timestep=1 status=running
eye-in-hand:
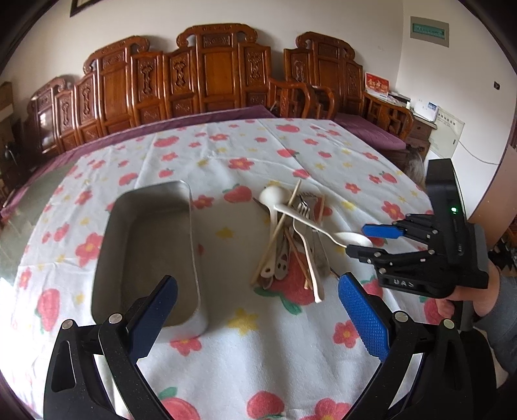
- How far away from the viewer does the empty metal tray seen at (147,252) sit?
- Approximately 10 in
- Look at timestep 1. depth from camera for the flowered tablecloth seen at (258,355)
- Approximately 6 in
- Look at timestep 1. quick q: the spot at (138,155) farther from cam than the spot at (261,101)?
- No
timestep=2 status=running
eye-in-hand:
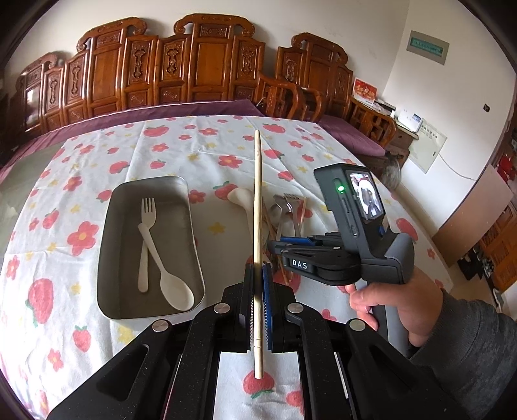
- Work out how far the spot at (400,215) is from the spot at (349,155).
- Approximately 11 in
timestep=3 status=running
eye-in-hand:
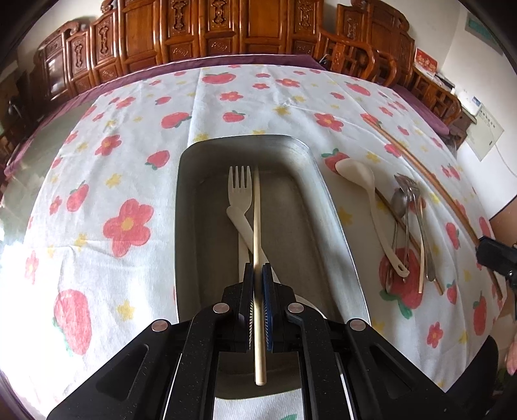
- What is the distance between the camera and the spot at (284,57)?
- Approximately 31 in
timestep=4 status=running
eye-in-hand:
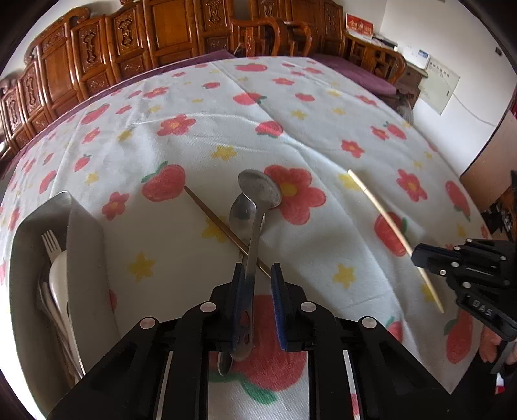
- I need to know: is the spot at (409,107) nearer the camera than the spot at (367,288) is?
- No
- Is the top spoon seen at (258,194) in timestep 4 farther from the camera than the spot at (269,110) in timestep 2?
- No
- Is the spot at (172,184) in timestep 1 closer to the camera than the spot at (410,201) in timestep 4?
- No
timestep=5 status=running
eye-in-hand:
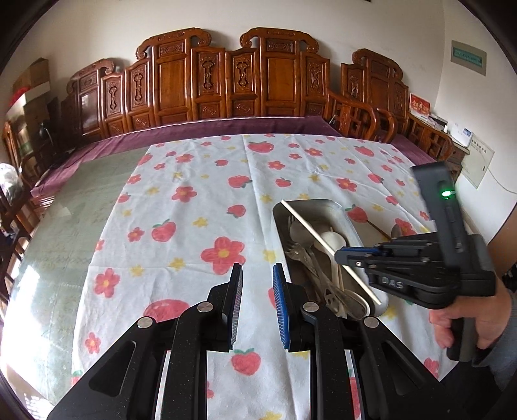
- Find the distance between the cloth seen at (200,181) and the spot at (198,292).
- Approximately 11 in
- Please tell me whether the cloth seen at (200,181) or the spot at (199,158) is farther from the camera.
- The spot at (199,158)
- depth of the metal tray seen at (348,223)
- Approximately 11 in
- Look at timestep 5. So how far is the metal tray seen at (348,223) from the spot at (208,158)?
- Approximately 16 in
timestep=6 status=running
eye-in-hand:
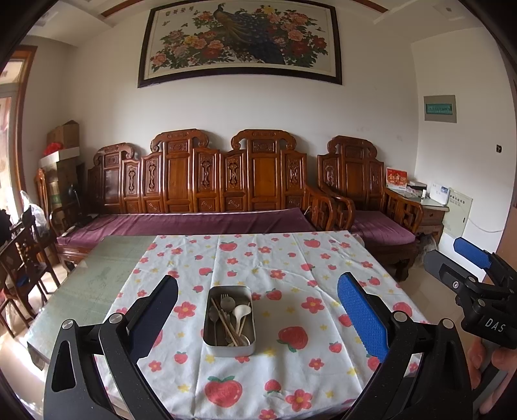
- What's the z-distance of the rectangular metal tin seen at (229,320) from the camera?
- Approximately 19 in
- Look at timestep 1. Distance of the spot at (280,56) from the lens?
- Approximately 41 in
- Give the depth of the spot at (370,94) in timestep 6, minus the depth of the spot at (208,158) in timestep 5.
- 34 in
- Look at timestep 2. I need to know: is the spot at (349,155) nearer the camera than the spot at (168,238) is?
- No
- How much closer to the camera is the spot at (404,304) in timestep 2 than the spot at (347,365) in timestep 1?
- 1 in
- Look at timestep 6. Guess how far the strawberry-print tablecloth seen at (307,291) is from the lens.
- Approximately 24 in
